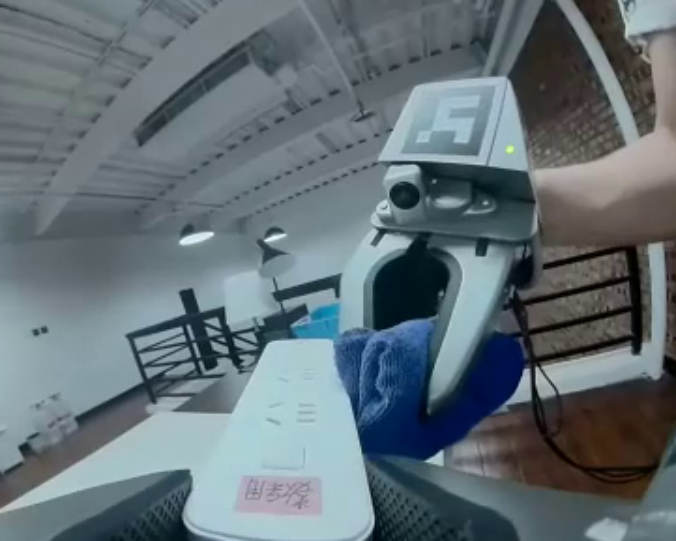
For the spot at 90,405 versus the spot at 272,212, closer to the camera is the spot at 90,405.
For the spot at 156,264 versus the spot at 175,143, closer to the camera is the spot at 175,143.
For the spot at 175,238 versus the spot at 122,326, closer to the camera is the spot at 122,326.
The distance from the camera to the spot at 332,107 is 3.19 m.
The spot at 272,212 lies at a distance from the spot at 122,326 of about 3.36 m.
